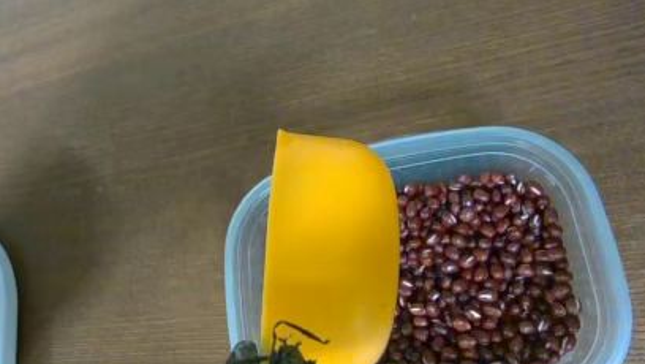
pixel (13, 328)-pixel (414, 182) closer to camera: pixel (414, 182)
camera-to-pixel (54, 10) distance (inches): 16.7
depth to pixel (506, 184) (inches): 9.5
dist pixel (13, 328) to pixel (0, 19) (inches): 11.1
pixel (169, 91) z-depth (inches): 14.4
